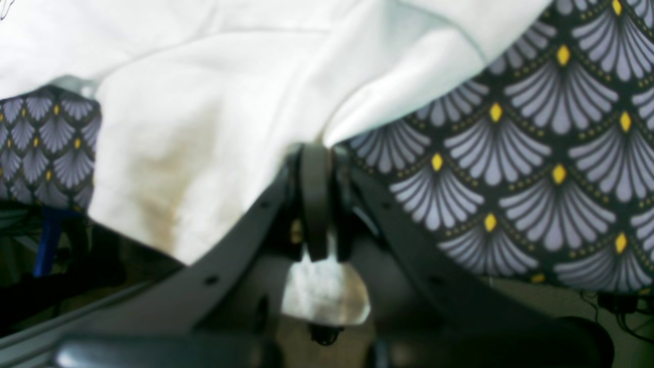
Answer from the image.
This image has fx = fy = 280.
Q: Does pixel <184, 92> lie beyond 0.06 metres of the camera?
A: Yep.
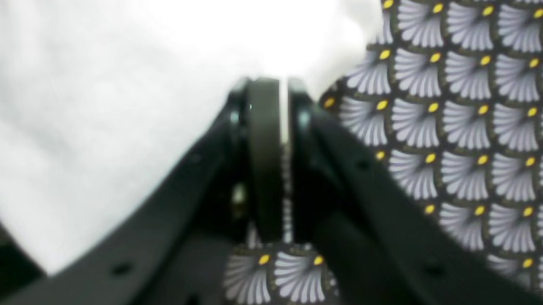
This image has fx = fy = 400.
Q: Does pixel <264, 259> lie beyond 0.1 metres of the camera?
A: Yep.
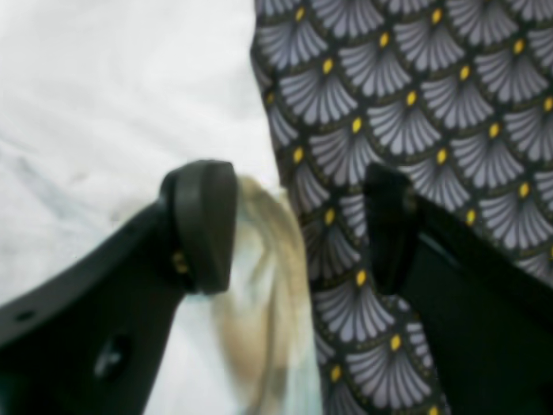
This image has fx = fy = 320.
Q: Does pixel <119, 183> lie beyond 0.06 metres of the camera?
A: Yep.
